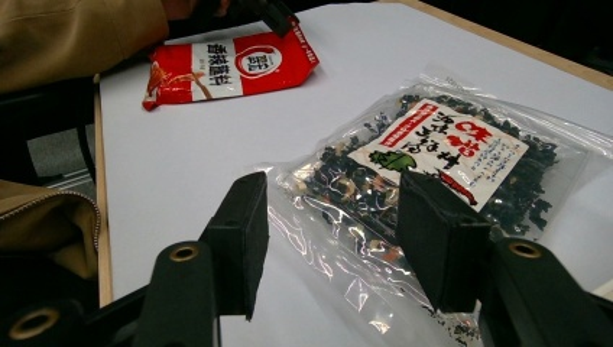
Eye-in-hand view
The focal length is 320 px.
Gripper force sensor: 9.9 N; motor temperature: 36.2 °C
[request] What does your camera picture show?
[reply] It shows my black gripper reaching over a white table that holds two packages with Asian-style lettering.
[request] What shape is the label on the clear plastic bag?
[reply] The label is roughly rectangular.
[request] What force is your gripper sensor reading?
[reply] My gripper force sensor reads 9.9 N.
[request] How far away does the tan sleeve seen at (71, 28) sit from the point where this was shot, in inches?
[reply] The tan sleeve seen at (71, 28) sits about 14.6 in away.
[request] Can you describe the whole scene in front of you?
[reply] I see a white tabletop with two packages on it: a red and white packet near the far edge and a clear plastic bag of dark, dried flakes closer to me. My black gripper fingers are in the foreground, on either side of the near part of the clear bag. Someone in tan or brown clothing is partly visible at the left, and another dark gripper-like object is near the red packet.
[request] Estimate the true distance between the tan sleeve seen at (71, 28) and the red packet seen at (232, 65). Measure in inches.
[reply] It's about 7.4 in.
